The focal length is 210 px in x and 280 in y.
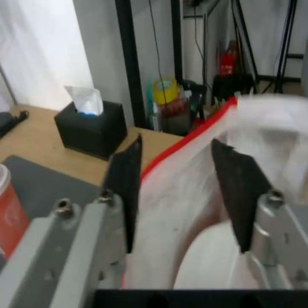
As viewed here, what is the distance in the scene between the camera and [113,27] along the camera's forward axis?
2.701ft

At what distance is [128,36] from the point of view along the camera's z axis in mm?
769

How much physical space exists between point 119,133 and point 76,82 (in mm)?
259

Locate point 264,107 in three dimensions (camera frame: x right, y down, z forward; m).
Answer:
(0.102, -0.032, 0.187)

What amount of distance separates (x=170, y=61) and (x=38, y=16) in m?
0.74

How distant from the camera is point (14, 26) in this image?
2.722ft

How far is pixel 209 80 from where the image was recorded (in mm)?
1946

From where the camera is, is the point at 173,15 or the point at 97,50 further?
the point at 173,15

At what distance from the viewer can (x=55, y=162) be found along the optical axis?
70.4 cm

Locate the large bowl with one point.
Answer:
[211, 256]

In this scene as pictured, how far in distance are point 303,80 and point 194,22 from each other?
3.168ft

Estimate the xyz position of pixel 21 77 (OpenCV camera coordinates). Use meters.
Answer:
(-0.606, -0.262, 0.959)

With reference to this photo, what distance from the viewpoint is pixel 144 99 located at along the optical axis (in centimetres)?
106.9

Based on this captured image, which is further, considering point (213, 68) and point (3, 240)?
point (213, 68)

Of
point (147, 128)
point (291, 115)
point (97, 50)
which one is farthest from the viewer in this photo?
point (147, 128)

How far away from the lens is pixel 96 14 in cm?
74.2

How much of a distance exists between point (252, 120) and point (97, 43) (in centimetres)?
71.1

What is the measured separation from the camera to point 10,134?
0.86 metres
